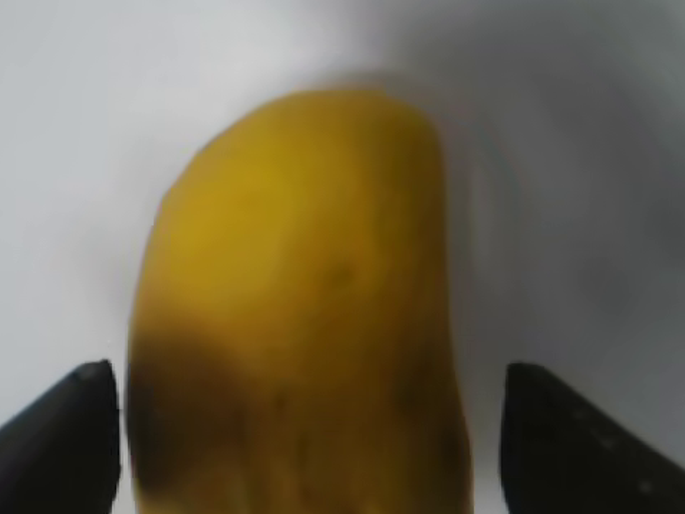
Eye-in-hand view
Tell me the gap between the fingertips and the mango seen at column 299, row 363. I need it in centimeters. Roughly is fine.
2 cm
